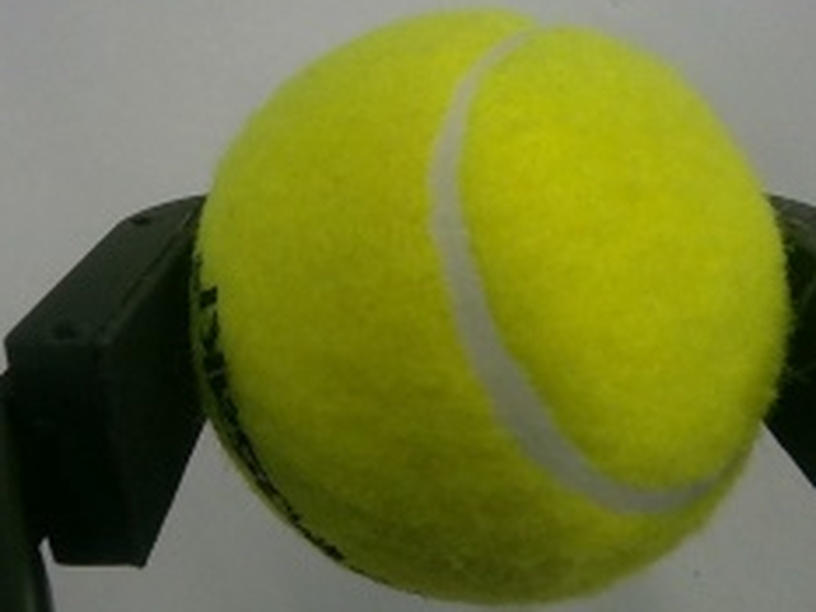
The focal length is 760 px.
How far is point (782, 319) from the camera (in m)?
0.081
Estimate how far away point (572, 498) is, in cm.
6.7
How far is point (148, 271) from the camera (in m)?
0.083
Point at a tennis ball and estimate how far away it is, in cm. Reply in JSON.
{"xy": [488, 278], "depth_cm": 6.4}
